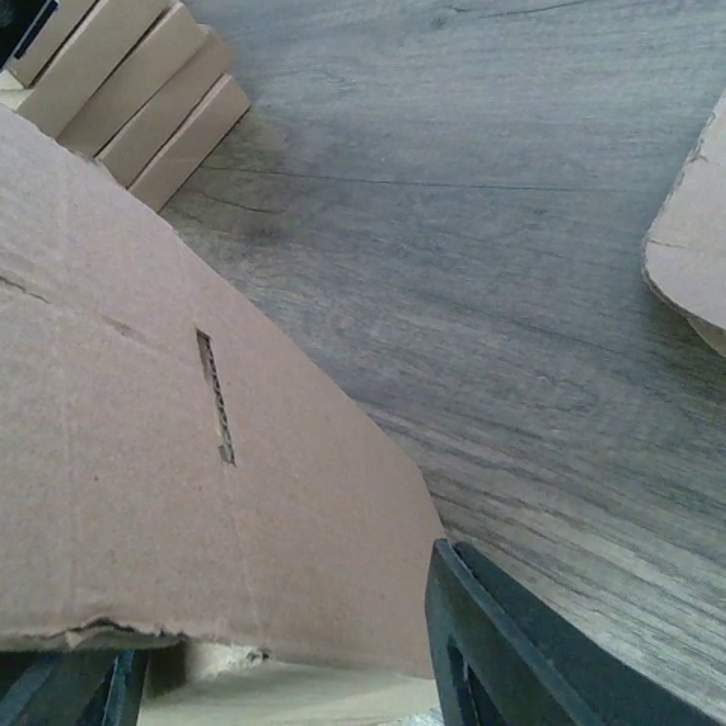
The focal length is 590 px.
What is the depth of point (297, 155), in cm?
42.1
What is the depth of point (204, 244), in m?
0.43
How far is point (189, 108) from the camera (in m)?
0.45
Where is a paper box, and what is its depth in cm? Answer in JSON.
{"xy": [177, 37], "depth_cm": 41.3}
